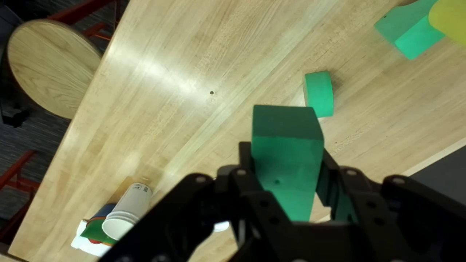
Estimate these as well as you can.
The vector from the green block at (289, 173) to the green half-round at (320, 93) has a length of 29.7 centimeters.
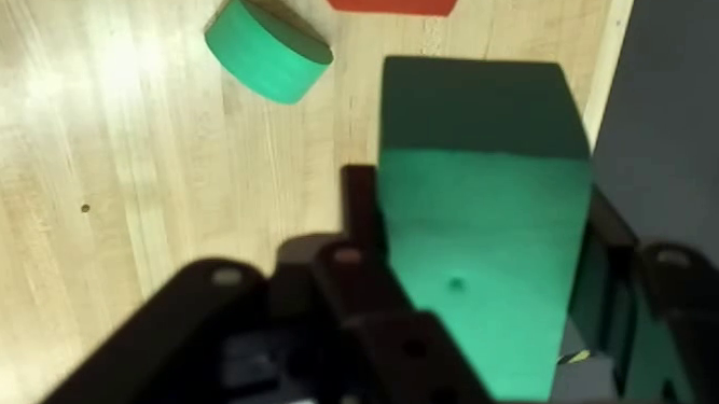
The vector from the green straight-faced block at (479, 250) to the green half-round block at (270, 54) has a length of 34.7 centimeters.
